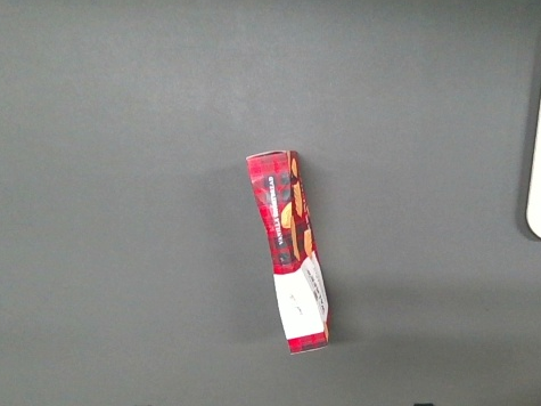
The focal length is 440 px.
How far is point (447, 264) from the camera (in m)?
0.56
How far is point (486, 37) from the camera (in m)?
0.50
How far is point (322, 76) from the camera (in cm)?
51.3
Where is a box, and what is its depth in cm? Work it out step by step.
Position in the image: (288, 251)
Endpoints: (269, 152), (313, 348)
Size in the image = sqrt((313 - 269)^2 + (348 - 152)^2) = 201 px
True size ≈ 21.1 cm
Depth = focal length * true size / size in the image = 440 * 21.1 / 201 = 46.2 cm
